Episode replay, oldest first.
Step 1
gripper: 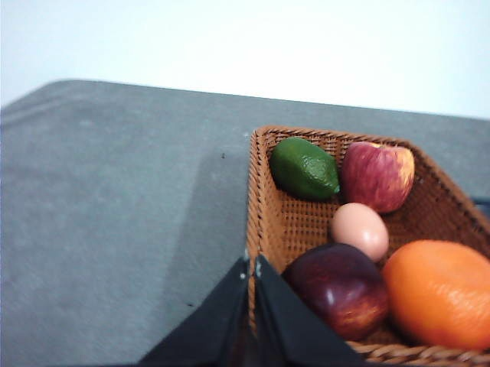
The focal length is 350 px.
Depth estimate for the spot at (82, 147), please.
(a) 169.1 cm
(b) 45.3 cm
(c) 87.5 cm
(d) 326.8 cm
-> (b) 45.3 cm
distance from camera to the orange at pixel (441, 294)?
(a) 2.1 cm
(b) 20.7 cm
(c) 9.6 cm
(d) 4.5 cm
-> (b) 20.7 cm
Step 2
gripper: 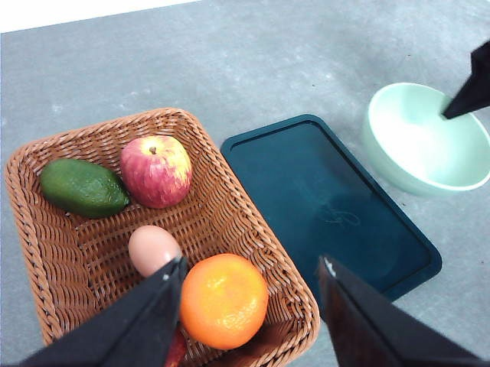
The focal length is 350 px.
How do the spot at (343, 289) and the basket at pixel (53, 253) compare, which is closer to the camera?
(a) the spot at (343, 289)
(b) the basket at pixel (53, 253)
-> (a) the spot at (343, 289)
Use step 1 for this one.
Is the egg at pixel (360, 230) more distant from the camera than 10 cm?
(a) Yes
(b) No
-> (a) Yes
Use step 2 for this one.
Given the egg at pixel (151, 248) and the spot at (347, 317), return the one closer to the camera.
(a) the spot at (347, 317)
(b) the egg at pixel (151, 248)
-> (a) the spot at (347, 317)
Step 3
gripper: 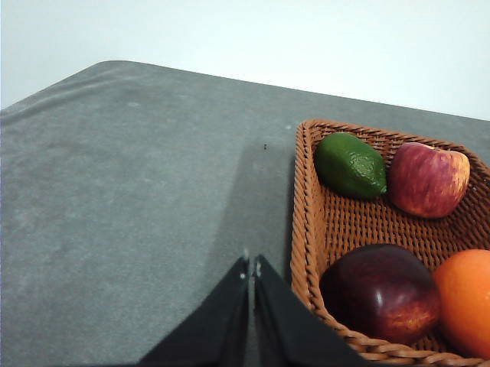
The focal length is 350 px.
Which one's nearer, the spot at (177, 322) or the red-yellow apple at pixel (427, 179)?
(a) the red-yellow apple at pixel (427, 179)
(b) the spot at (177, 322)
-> (b) the spot at (177, 322)
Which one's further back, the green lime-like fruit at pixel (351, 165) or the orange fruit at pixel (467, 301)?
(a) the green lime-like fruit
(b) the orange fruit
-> (a) the green lime-like fruit
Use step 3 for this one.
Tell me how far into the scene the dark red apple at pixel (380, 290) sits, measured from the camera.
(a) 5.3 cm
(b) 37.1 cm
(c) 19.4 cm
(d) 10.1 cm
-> (c) 19.4 cm
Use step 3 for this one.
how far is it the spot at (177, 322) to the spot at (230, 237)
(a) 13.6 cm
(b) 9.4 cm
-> (b) 9.4 cm
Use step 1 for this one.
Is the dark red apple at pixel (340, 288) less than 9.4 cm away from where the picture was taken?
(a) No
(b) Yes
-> (a) No
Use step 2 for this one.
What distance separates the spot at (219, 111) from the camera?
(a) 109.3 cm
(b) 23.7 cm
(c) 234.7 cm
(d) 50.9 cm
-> (d) 50.9 cm
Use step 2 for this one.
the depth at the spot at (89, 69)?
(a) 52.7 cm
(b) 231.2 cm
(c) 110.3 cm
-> (a) 52.7 cm
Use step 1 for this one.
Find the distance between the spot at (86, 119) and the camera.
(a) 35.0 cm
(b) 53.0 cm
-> (b) 53.0 cm
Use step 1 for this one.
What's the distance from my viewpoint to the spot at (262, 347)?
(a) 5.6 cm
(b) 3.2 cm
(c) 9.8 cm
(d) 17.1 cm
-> (c) 9.8 cm
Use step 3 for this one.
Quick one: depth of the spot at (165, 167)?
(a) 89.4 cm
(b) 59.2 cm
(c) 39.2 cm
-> (c) 39.2 cm
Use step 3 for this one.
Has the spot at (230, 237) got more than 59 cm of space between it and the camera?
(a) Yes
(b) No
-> (b) No
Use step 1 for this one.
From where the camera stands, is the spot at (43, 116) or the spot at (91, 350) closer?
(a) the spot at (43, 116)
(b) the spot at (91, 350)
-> (b) the spot at (91, 350)
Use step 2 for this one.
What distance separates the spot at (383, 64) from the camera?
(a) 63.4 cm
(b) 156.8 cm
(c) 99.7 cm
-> (a) 63.4 cm
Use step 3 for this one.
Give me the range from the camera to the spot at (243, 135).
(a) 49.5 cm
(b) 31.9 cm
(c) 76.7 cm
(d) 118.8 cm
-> (a) 49.5 cm
